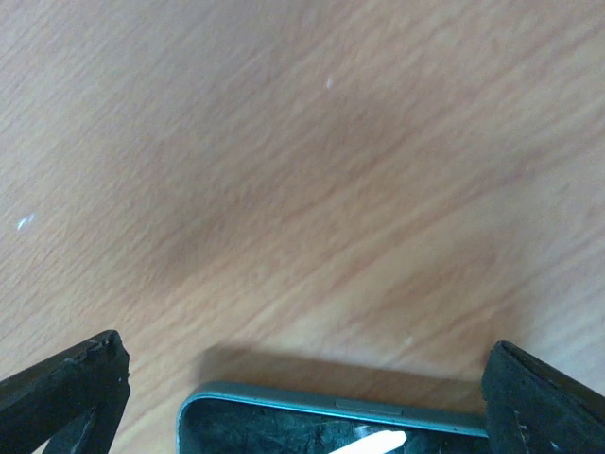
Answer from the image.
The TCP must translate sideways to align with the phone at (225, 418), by 1.0 in to the left.
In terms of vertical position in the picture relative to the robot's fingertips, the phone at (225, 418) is further down.
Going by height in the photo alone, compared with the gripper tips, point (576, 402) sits lower.
